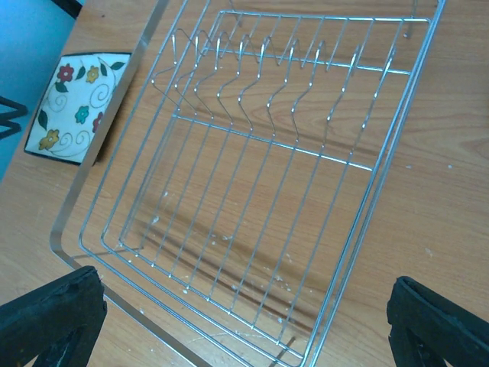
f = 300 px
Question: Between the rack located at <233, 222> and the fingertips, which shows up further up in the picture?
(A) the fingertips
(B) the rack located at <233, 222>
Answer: B

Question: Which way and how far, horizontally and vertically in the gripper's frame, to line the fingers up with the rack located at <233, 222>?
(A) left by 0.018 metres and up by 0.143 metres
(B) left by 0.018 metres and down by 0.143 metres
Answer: B

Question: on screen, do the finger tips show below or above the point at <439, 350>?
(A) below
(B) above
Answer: B

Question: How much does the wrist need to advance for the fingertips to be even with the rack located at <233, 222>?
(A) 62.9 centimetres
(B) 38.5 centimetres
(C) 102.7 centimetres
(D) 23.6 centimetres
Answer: D

